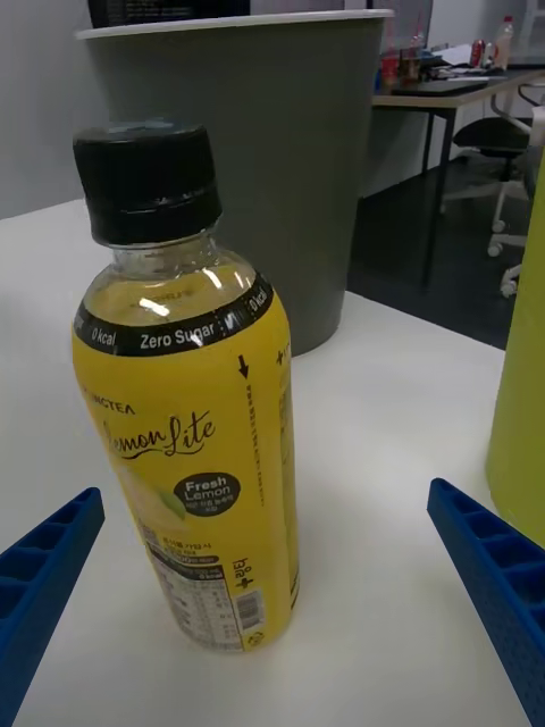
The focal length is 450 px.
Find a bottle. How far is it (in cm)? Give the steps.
Pixel: (187, 454)
Endpoints: (82, 392), (291, 384)
Span in the image = √((291 − 82)² + (392 − 384)²) = 209 px
True span ≈ 6.0 cm
Distance from the camera = focal length × true span / span in the image = 450 × 6.0 / 209 = 12.9 cm
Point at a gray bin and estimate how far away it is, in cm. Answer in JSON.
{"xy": [260, 170], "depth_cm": 27.0}
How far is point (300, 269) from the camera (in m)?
0.33
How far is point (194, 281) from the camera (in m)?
0.11
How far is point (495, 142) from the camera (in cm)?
224.3
